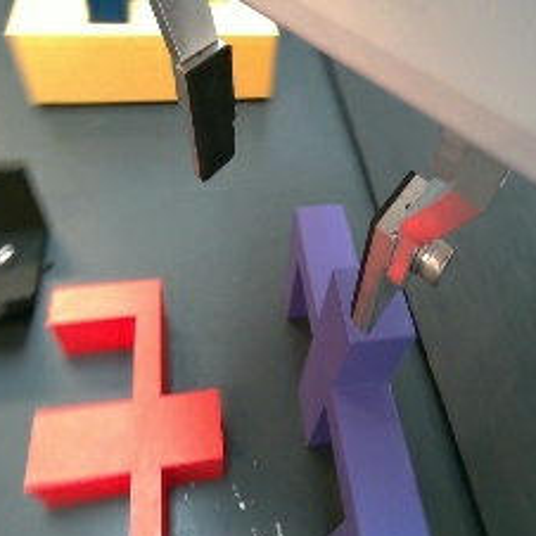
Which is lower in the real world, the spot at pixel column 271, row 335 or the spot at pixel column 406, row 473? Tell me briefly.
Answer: The spot at pixel column 271, row 335 is lower.
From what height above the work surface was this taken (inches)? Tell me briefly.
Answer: The camera is at 9.1 inches.
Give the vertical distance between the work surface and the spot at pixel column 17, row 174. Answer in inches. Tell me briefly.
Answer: It's 1.7 inches up.
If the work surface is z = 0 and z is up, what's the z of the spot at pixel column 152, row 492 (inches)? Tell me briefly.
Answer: It's 1.2 inches up.
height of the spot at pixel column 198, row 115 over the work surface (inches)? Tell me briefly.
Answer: It's 5.4 inches up.
